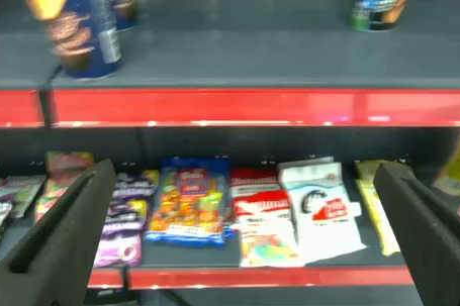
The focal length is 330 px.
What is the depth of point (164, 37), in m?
0.442
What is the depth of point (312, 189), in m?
0.738
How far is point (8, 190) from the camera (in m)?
0.800
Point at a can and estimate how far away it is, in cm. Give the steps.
Position in the image: (376, 20)
Edge pixels: (352, 15), (399, 15)
Apparent size = 399 - 352 = 47 px
Actual size ≈ 6.1 cm
Depth = focal length × actual size / apparent size = 330 × 6.1 / 47 = 42.8 cm
